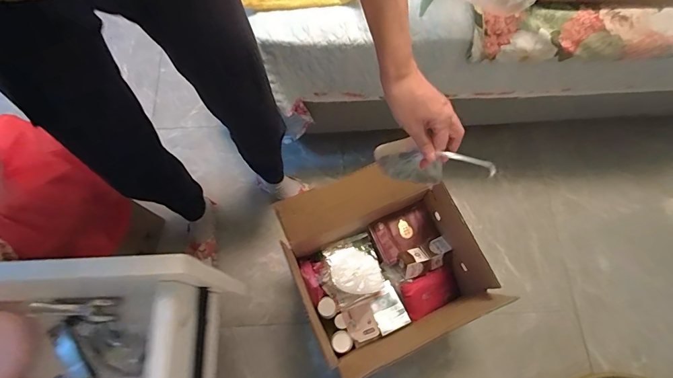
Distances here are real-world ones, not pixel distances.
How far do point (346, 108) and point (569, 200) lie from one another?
2.321ft

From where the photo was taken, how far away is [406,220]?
0.941m

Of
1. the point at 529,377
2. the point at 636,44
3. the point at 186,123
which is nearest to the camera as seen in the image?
the point at 636,44

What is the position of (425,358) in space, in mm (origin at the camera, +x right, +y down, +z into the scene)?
(233, 444, 983)

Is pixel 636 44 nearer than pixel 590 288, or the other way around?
pixel 636 44

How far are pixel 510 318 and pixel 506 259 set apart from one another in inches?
6.22

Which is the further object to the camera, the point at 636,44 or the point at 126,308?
the point at 636,44

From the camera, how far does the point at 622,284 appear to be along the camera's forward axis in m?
1.016

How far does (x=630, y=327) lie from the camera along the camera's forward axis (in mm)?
978

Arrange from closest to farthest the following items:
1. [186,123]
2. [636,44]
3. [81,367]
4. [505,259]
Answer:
[81,367] < [636,44] < [505,259] < [186,123]

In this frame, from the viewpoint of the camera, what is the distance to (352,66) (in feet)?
2.606

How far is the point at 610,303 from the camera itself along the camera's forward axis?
1001 mm

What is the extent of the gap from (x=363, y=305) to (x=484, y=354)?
383 mm

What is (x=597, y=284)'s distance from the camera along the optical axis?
1021mm

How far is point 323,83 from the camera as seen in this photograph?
841mm

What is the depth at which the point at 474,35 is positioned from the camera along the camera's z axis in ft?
2.356

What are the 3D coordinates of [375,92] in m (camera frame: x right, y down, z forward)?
(0.088, -0.221, 0.859)

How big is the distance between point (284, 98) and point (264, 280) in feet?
1.673

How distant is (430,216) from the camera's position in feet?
3.077

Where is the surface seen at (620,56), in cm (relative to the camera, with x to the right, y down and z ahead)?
(56.7, -26.5, 75.0)

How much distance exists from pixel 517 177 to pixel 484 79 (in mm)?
446

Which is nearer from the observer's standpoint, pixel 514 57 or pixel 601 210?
pixel 514 57

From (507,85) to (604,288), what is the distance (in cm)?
63.3
